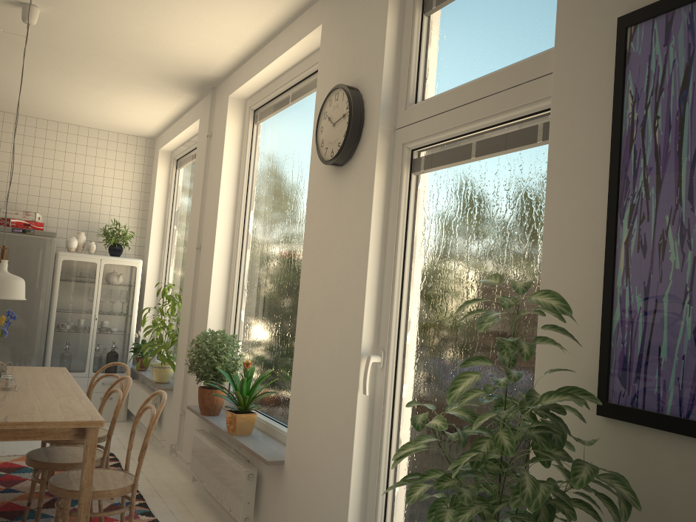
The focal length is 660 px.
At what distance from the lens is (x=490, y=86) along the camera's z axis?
224cm

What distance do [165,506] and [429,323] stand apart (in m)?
2.44

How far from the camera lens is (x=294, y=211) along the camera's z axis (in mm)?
3898

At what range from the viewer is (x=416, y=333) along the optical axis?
2.55 m

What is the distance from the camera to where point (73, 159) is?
21.8ft

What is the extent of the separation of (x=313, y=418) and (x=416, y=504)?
0.72m

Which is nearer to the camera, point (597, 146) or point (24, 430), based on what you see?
point (597, 146)

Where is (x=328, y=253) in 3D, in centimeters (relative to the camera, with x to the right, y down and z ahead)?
(-9, -4, 304)

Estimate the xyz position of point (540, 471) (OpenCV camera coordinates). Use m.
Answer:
(0.52, 0.57, 1.76)

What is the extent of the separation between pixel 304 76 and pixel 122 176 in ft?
11.8

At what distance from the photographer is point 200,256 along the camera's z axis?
498 centimetres

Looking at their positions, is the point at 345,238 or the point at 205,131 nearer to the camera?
the point at 345,238

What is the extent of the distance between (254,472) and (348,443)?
956 mm

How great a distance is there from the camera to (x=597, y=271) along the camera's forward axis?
5.45 ft

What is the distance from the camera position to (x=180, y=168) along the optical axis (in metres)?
6.62

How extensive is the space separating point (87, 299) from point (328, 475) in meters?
4.22

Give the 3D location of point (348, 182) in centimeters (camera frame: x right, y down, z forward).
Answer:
(0, -35, 294)

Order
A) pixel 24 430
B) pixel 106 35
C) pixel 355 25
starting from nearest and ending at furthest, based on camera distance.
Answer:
pixel 24 430 < pixel 355 25 < pixel 106 35

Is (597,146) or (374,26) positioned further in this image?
(374,26)

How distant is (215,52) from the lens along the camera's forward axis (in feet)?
14.1

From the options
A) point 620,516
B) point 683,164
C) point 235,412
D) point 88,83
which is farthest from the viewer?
point 88,83

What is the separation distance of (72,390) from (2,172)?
378cm

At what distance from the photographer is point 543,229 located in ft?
6.58
